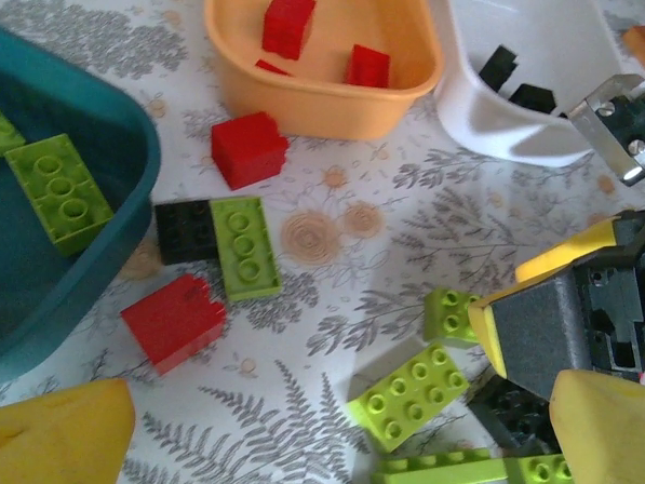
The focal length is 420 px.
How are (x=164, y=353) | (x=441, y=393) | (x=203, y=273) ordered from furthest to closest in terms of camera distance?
(x=203, y=273), (x=441, y=393), (x=164, y=353)

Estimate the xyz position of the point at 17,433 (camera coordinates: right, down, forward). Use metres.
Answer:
(-0.051, 0.032, 0.071)

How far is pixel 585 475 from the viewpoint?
0.267ft

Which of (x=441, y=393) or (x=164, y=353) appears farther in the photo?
(x=441, y=393)

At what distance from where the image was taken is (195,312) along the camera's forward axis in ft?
0.70

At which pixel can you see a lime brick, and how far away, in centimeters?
(412, 385), 23.3 centimeters

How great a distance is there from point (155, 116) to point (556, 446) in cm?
33.4

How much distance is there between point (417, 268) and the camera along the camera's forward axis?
291mm

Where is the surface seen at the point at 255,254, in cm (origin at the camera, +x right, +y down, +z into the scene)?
(-4.1, 0.8, 25.7)

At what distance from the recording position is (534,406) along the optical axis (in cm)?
24.1

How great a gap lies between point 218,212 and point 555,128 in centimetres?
24.6

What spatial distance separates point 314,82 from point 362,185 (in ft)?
0.28

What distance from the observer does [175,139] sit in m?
0.29

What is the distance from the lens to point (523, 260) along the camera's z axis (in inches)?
12.44

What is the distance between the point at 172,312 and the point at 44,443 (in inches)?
5.65

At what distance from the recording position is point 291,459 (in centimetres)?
22.1

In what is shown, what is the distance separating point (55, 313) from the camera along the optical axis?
0.18 metres

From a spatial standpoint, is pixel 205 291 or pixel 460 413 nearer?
pixel 205 291
